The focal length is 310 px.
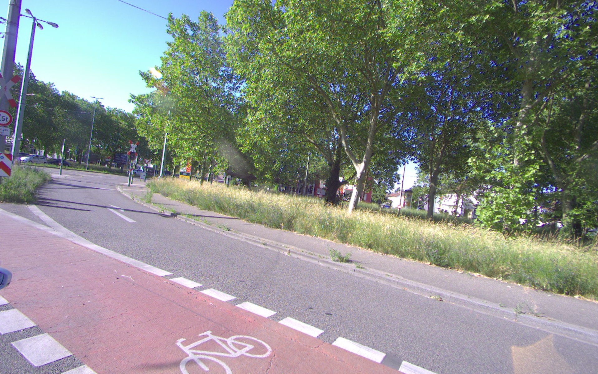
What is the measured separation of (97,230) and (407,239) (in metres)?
8.55

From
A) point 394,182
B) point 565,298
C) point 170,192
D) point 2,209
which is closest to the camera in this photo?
point 565,298

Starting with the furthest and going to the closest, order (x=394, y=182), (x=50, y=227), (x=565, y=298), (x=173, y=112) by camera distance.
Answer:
(x=394, y=182)
(x=173, y=112)
(x=50, y=227)
(x=565, y=298)

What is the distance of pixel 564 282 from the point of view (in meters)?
6.42

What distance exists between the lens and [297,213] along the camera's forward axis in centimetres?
1222

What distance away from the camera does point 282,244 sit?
28.6ft

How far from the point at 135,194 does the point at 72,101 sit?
6626cm

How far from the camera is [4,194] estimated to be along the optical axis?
10137 mm

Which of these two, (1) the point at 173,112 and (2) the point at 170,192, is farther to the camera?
(1) the point at 173,112

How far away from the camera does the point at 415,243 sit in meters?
8.82

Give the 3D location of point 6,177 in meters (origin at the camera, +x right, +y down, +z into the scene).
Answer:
(-10.10, -0.59, 10.55)

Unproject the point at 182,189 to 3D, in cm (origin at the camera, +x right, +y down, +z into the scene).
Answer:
(-868, -45, 2255)

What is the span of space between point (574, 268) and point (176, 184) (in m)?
22.7

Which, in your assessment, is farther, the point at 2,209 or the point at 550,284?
the point at 2,209

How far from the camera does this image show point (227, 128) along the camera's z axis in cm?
2526

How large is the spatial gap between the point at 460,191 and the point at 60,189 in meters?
50.2

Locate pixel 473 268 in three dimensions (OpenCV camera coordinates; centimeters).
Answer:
(433, 176, 768)

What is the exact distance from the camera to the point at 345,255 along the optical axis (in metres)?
8.23

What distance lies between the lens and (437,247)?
27.4ft

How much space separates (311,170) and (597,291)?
50448mm

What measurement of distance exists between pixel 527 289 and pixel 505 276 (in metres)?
0.58

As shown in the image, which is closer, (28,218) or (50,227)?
(50,227)

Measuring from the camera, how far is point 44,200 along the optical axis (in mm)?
11989
